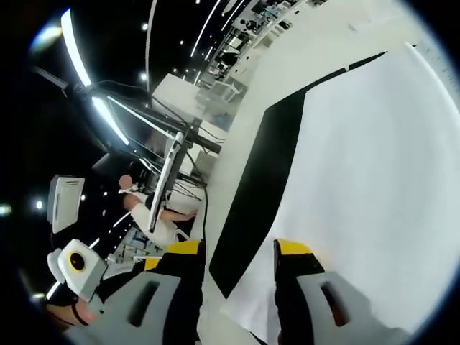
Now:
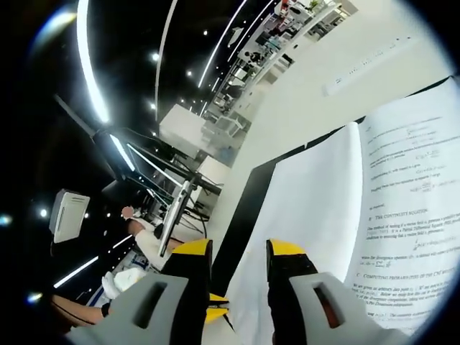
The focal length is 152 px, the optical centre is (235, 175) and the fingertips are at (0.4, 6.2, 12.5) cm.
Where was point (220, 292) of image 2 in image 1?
[232, 284]
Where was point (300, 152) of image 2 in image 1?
[340, 75]
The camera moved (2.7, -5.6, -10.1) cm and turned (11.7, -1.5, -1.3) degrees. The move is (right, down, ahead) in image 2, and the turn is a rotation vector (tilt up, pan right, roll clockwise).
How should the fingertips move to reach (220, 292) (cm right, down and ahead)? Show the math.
Match in image 1: (232, 284)
Lens distortion: too large to triangulate
Estimated depth ≈ 21.8 cm
Right of the camera ≈ -2.8 cm
Down from the camera ≈ 21.5 cm
Offset = (right, down, depth) - fingertips = (-2.8, 21.5, 21.8) - (0.4, 6.2, 12.5) = (-3.2, 15.3, 9.3) cm
If I closed now, would that point be between the fingertips? no
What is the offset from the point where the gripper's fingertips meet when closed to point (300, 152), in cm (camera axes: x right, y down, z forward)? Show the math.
Match in image 1: (340, 75)
Lens distortion: too large to triangulate
Estimated depth ≈ 24.1 cm
Right of the camera ≈ 11.0 cm
Down from the camera ≈ -4.0 cm
Offset = (right, down, depth) - fingertips = (11.0, -4.0, 24.1) - (0.4, 6.2, 12.5) = (10.6, -10.2, 11.6) cm
If I closed now, would that point be between the fingertips? no
